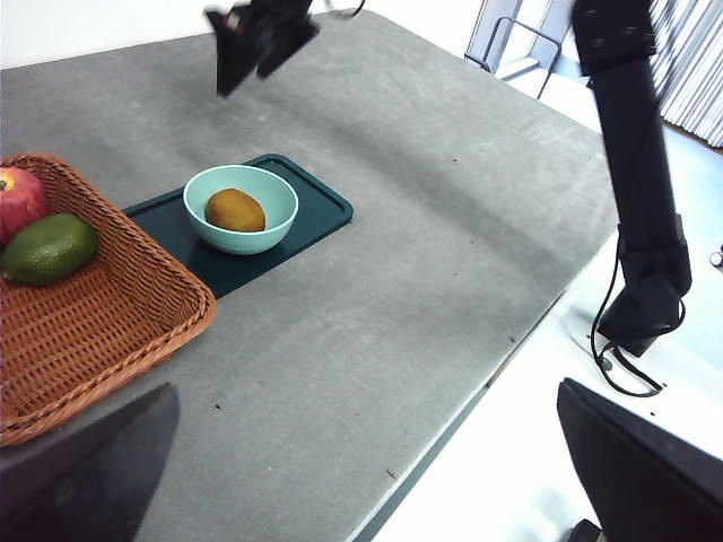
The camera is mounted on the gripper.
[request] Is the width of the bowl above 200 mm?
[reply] no
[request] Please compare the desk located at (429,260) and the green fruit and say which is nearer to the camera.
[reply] The green fruit is in front.
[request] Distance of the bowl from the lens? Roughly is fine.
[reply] Approximately 539 mm.
